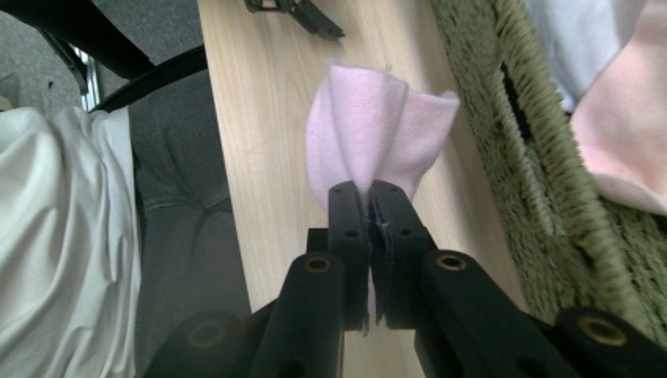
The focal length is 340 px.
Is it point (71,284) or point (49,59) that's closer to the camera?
point (71,284)

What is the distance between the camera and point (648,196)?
roughly 171 mm

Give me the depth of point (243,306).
roughly 355 mm

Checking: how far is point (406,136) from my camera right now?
roughly 121 mm

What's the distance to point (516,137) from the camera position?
roughly 159 mm

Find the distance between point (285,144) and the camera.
roughly 274 mm

